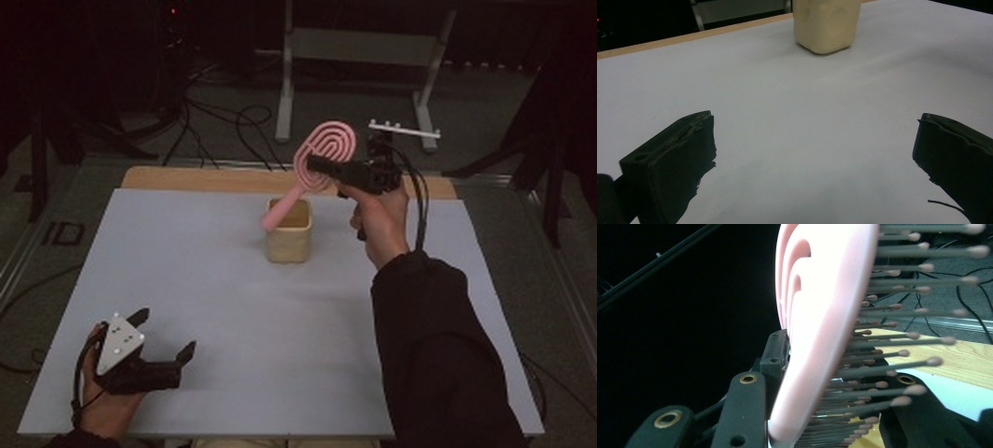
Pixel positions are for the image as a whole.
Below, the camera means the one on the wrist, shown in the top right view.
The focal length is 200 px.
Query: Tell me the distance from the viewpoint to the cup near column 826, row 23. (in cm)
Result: 28.1
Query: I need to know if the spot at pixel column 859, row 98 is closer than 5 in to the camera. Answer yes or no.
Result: no
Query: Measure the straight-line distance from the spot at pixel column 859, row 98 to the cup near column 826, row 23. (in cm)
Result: 11.9
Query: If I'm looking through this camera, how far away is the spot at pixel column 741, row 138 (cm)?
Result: 19.6
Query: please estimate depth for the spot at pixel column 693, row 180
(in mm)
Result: 72
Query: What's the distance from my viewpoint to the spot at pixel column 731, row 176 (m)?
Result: 0.167
